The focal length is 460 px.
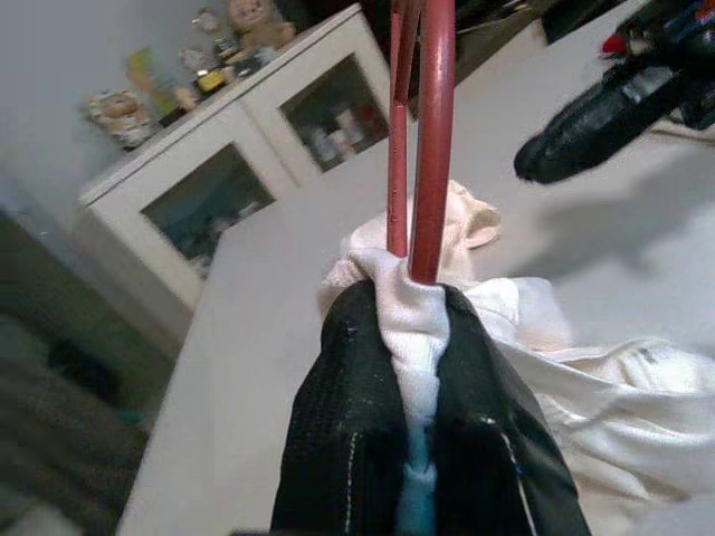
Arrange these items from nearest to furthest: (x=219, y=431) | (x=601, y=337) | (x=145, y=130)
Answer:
(x=601, y=337) < (x=219, y=431) < (x=145, y=130)

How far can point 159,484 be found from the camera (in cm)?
40.2

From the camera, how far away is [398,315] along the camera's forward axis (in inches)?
2.66

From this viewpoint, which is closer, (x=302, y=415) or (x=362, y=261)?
(x=302, y=415)

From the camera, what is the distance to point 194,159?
909 mm

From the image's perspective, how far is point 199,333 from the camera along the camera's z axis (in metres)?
0.591

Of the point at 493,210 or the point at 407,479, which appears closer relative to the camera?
the point at 407,479

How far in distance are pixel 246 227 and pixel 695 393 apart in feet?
2.373

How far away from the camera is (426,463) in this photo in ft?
0.203

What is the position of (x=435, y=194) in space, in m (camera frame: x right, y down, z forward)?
(0.011, -0.011, 0.066)

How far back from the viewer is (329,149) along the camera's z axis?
1.109 metres

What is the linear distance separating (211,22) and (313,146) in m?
0.505

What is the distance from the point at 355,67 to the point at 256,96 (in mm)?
273

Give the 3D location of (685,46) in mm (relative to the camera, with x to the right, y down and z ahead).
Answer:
(138, -96, 192)

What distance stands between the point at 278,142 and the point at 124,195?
33.3 cm

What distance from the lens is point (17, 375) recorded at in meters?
0.993

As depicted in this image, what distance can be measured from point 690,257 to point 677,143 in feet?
0.507

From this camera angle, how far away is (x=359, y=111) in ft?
3.706

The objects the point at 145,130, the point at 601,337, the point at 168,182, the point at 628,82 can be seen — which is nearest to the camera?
the point at 628,82

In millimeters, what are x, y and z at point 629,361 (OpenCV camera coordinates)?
(146, 50, 247)

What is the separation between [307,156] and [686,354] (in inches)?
35.65

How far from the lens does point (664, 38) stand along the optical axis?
197 millimetres

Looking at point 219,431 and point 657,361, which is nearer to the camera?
point 657,361
